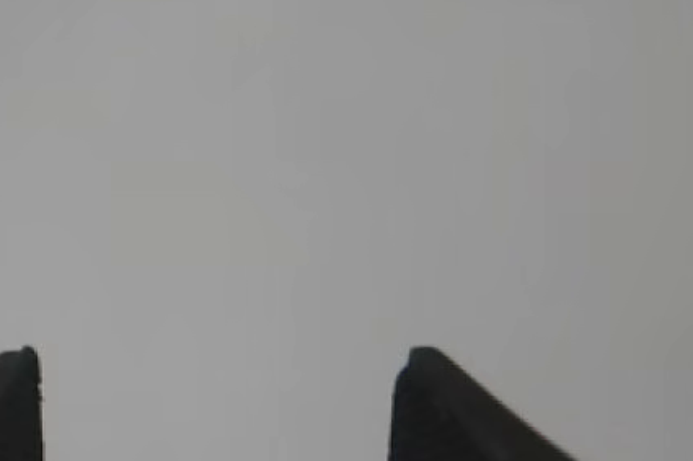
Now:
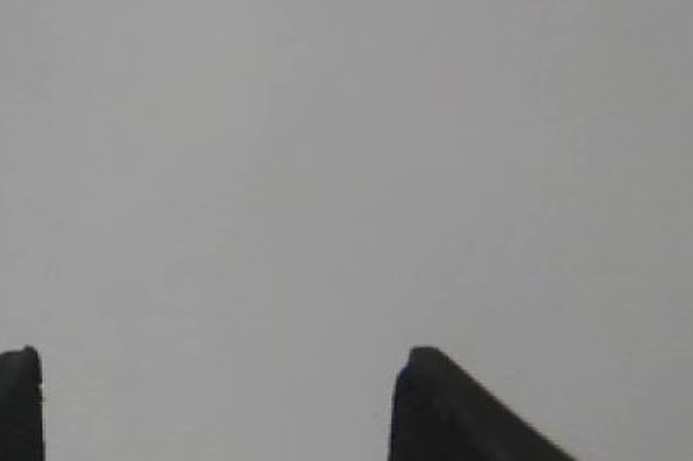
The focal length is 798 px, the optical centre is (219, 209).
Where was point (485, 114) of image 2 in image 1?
[544, 2]
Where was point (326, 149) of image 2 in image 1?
[370, 34]
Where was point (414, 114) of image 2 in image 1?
[468, 0]
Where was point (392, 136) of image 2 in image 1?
[441, 22]
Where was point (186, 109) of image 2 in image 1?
out of view
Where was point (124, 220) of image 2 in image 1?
[151, 103]
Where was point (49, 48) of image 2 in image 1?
out of view
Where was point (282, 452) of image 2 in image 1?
[299, 349]
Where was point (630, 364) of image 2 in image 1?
[670, 276]
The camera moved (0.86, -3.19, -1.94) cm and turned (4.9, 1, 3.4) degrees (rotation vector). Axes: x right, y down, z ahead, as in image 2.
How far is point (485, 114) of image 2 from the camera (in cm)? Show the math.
Match in image 1: (544, 2)
Lens distortion: small
With the camera's turn undone = (544, 2) rotated by (-4.9, -1, -3.4) degrees = (511, 57)
Shift in y = 57 − 114 = -57 px
Pixels from centre = 57 − 209 = -152 px
Depth = (focal length × move down − pixels from centre × move ahead) ÷ shift = (798 × (-3.19) − (-152) × (-1.94)) ÷ (-57) = (-2545.62 − 294.88) ÷ (-57) = -2840.5 ÷ (-57) = 49.8 cm
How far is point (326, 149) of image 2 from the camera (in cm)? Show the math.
Match in image 1: (370, 34)
Lens distortion: small
With the camera's turn undone = (370, 34) rotated by (-4.9, -1, -3.4) degrees = (345, 97)
Shift in y = 97 − 149 = -52 px
Pixels from centre = 97 − 209 = -112 px
Depth = (focal length × move down − pixels from centre × move ahead) ÷ shift = (798 × (-3.19) − (-112) × (-1.94)) ÷ (-52) = (-2545.62 − 217.28) ÷ (-52) = -2762.9 ÷ (-52) = 53.1 cm
